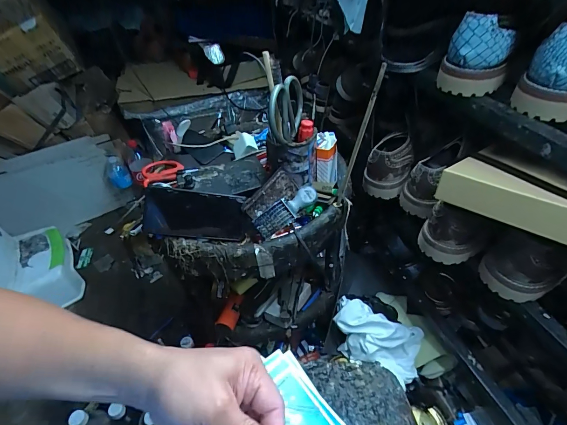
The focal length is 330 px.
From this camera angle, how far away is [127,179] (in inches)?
52.88

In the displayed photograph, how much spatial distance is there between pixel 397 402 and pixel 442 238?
9.55 inches

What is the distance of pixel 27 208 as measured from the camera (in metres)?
1.266

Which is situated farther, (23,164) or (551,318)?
(23,164)

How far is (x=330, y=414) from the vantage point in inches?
15.58

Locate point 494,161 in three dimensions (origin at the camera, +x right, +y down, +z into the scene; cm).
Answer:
(30.5, -7.4, 47.4)

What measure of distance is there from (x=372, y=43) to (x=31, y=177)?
4.305 feet

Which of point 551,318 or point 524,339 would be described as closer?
point 551,318

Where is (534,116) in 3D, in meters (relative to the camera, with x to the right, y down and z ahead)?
(0.307, -0.117, 0.401)

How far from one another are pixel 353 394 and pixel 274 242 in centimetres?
24.0

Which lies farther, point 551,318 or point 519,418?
point 519,418

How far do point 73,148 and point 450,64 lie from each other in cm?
135.3

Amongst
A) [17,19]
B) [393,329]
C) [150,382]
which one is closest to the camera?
[150,382]

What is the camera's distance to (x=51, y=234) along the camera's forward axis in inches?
45.21

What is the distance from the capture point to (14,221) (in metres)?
1.247

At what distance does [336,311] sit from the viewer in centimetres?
79.1

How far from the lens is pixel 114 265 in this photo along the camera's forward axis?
1.220 metres

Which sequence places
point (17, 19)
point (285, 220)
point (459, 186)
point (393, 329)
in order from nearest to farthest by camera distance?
1. point (459, 186)
2. point (285, 220)
3. point (393, 329)
4. point (17, 19)

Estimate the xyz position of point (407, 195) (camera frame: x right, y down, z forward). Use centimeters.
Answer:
(23.5, -3.3, 62.1)

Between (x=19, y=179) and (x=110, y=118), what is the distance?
0.407 metres

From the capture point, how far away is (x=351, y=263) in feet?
3.003

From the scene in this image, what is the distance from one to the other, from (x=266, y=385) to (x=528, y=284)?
1.293 feet

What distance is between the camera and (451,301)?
29.90 inches
